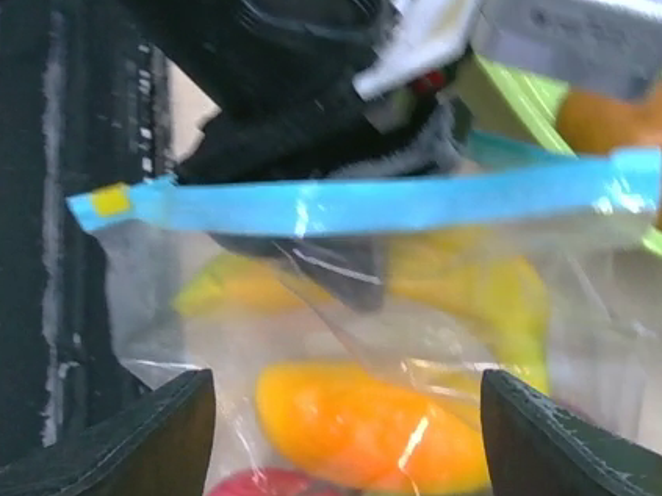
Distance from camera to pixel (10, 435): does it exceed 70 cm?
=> no
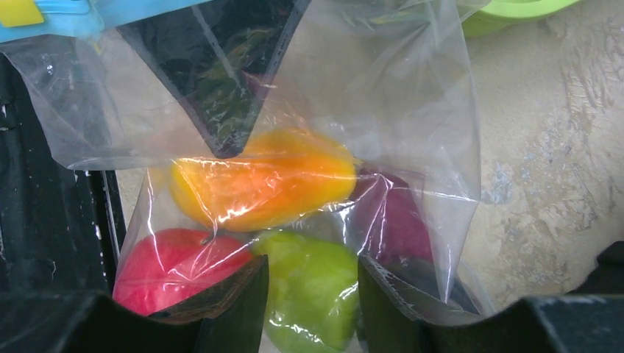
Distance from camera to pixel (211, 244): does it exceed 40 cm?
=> no
